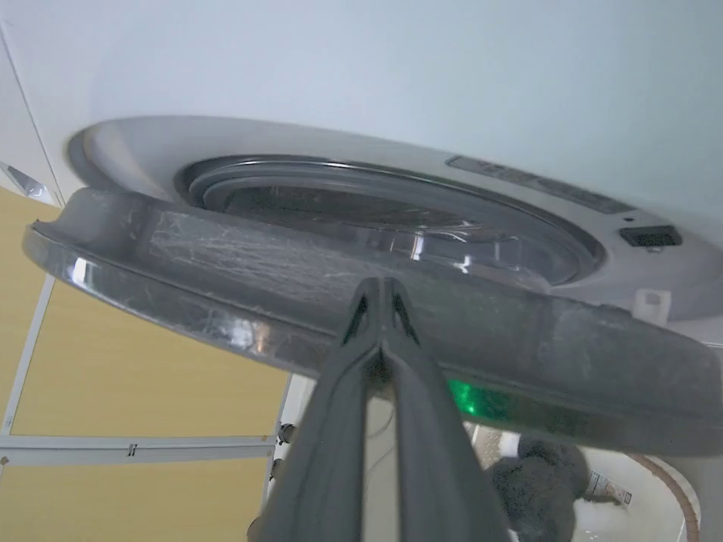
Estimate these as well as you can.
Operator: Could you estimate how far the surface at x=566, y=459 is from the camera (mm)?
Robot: ~544 millimeters
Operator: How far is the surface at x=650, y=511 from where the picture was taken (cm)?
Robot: ~49 centimeters
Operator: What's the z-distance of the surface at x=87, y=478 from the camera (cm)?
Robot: ~91 centimeters
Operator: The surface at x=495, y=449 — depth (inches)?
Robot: ~23 inches
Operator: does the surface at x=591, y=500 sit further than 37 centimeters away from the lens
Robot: Yes
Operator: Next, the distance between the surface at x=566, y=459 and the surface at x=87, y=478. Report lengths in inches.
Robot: ~42 inches
